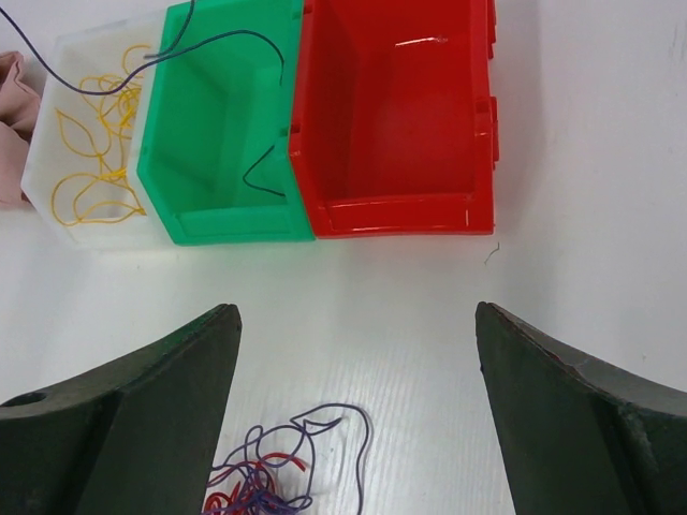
The scene depth at the surface at [221, 409] is 12.9 cm.
The scene depth at the surface at [608, 235] is 28.2 cm.
The scene depth at the surface at [339, 230] is 31.3 cm.
